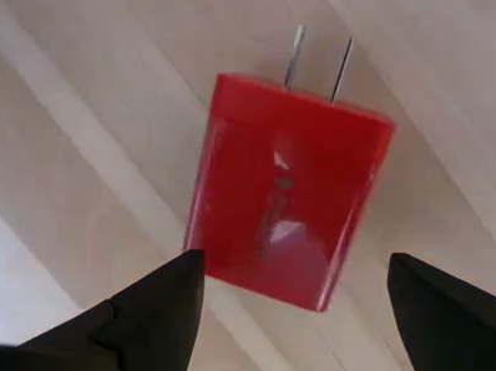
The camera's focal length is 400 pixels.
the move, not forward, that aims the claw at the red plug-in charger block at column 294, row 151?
Left by 0.1 centimetres and up by 3.2 centimetres

